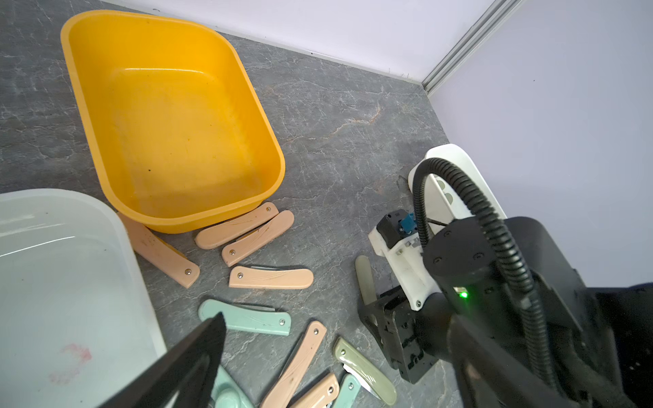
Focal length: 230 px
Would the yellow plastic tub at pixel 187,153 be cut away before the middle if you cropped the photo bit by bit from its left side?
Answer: yes
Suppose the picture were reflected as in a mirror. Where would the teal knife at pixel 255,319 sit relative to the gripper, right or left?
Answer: right
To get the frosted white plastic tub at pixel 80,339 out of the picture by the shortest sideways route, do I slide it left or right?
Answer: left
